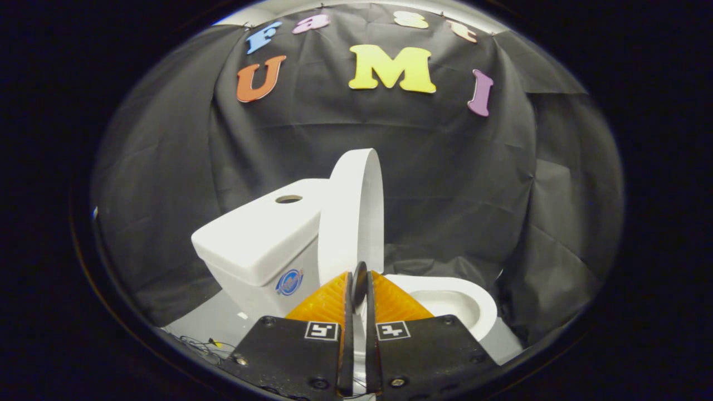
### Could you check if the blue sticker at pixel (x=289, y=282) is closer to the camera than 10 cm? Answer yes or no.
no

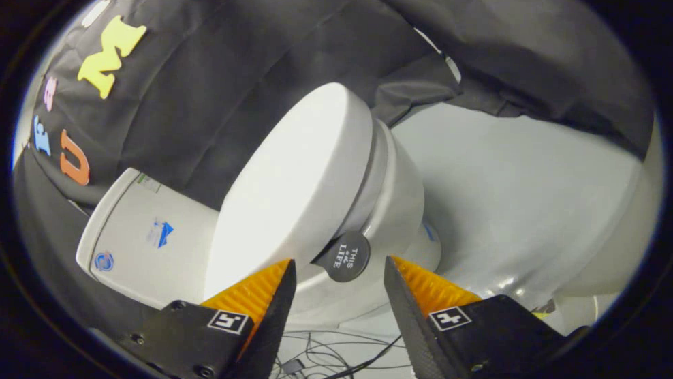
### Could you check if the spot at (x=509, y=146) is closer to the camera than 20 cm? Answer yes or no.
no

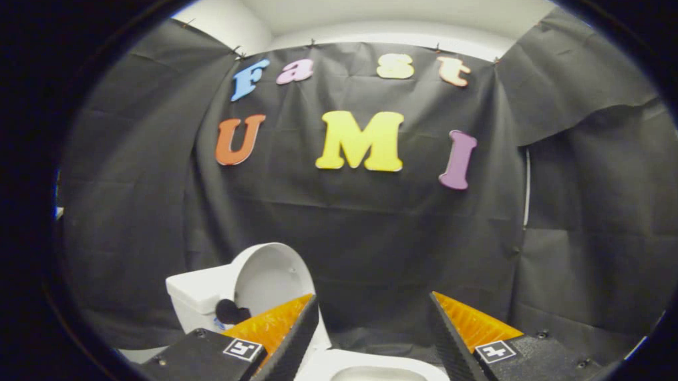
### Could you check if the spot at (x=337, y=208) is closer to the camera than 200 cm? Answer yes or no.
yes

